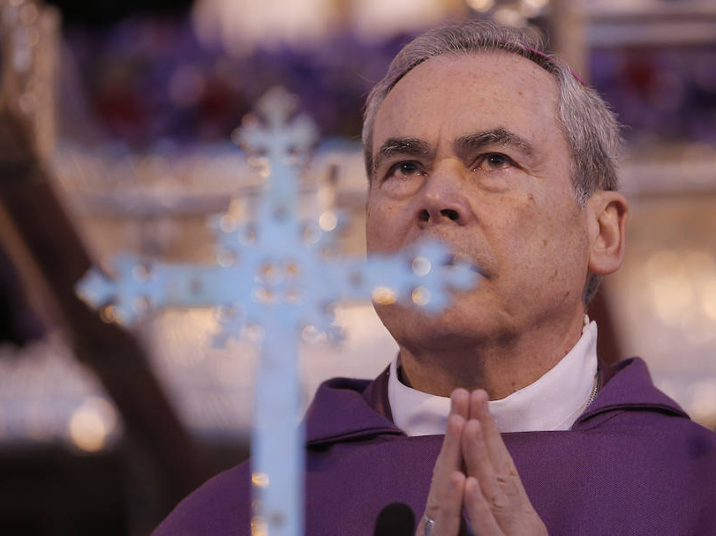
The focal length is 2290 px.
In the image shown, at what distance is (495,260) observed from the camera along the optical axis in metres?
4.14

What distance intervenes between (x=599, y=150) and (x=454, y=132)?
1.77 feet

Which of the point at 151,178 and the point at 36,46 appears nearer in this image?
the point at 36,46

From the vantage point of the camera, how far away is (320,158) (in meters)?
11.2

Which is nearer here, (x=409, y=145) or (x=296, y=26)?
(x=409, y=145)

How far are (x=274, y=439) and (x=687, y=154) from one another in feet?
28.1

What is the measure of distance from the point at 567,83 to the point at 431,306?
4.66ft

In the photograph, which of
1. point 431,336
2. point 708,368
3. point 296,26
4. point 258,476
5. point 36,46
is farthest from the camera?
point 296,26

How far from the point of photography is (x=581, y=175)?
15.0 ft

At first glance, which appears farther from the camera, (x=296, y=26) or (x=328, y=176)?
(x=296, y=26)

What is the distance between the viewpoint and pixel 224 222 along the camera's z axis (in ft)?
11.7

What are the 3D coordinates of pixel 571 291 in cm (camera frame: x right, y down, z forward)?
(41, 5, 444)

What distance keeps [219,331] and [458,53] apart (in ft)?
4.33

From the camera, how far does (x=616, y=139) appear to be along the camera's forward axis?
4944mm

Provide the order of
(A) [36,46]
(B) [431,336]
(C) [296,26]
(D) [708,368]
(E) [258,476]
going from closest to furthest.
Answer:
(E) [258,476] → (B) [431,336] → (A) [36,46] → (D) [708,368] → (C) [296,26]

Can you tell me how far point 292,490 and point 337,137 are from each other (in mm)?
8428

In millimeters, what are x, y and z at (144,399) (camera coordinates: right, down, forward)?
(-858, 530, 9206)

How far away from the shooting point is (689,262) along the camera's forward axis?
11908 mm

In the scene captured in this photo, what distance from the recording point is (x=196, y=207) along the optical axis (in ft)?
38.6

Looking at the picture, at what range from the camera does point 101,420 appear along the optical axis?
1072cm

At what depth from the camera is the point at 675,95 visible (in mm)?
11682

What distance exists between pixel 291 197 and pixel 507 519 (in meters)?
0.61

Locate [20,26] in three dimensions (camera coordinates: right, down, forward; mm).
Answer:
(-1025, -734, 6968)
